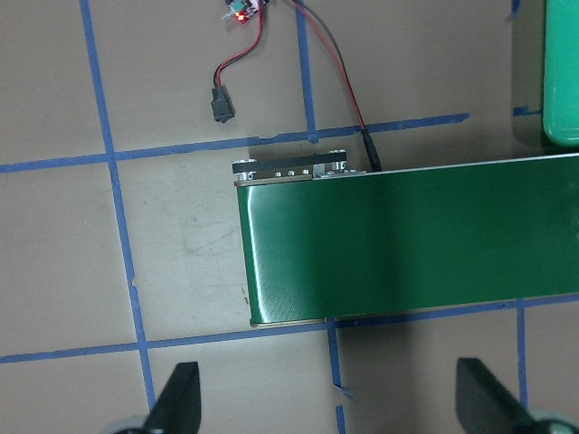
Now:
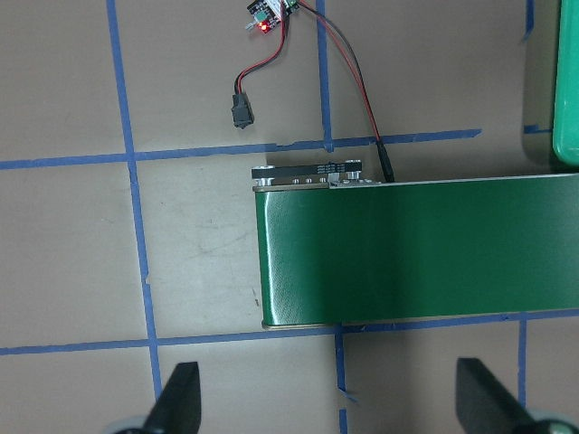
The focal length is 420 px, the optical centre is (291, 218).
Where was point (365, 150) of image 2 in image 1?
[351, 140]
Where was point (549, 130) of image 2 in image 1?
[539, 112]
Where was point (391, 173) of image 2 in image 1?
[377, 161]
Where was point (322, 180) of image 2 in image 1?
[305, 172]
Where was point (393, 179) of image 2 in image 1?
[379, 168]
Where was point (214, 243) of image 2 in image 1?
[201, 242]
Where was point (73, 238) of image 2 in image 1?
[57, 242]
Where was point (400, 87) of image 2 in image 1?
[383, 73]
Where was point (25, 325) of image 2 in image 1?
[12, 332]
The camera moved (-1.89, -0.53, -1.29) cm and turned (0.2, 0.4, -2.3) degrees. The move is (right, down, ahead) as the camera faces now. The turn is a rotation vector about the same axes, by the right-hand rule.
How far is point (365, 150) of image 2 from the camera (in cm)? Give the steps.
In image 1: (351, 140)
Lens distortion: small
Without the rotation = (351, 140) rotated by (-0.2, -0.4, 2.3) degrees = (351, 144)
Disparity in x = 351 − 365 = -14 px
Pixels from centre = 351 − 291 = 60 px
Depth = (focal length × move right − pixels from centre × move ahead) ÷ disparity = (420 × (-1.89) − 60 × (-1.29)) ÷ (-14) = (-793.8 − (-77.4)) ÷ (-14) = -716.4 ÷ (-14) = 51.2 cm
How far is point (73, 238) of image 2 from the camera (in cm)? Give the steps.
In image 1: (57, 242)
Lens distortion: small
Without the rotation = (57, 242) rotated by (-0.2, -0.4, 2.3) degrees = (52, 234)
Disparity in x = 52 − 73 = -21 px
Pixels from centre = 52 − 291 = -239 px
Depth = (focal length × move right − pixels from centre × move ahead) ÷ disparity = (420 × (-1.89) − (-239) × (-1.29)) ÷ (-21) = (-793.8 − 308.31) ÷ (-21) = -1102.11 ÷ (-21) = 52.5 cm
